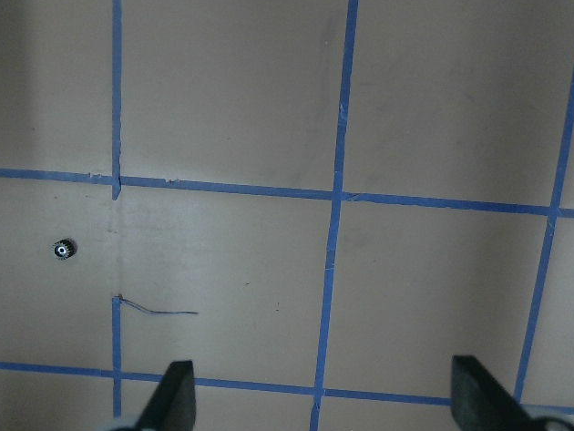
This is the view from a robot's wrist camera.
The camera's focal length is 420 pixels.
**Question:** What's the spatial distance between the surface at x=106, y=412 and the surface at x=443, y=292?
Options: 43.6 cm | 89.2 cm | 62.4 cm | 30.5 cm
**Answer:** 43.6 cm

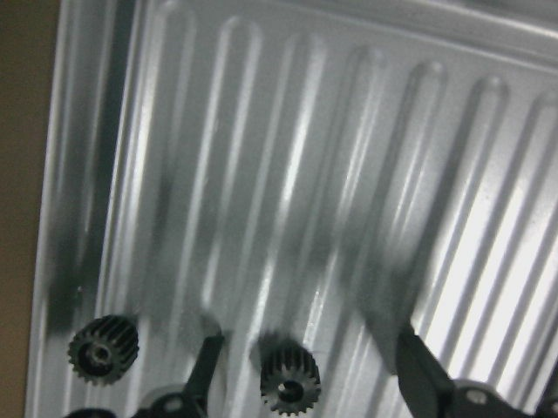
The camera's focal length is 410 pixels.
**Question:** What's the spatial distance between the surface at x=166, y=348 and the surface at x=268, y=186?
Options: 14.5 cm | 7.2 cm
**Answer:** 7.2 cm

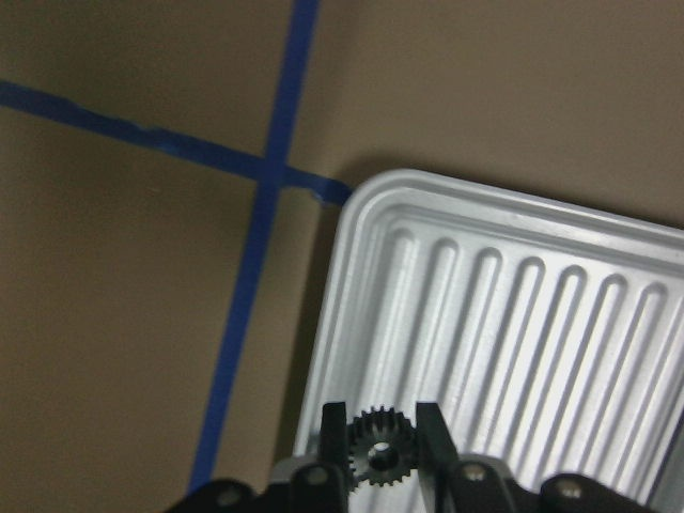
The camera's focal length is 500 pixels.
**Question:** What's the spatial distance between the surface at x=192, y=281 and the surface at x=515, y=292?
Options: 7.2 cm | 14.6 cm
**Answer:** 14.6 cm

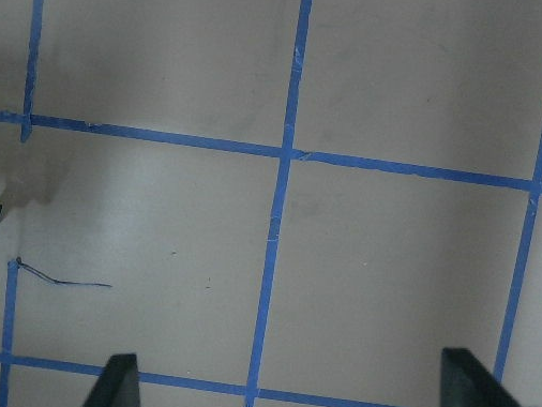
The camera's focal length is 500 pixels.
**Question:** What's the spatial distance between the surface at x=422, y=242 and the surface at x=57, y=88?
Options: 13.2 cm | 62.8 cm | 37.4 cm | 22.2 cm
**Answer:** 37.4 cm

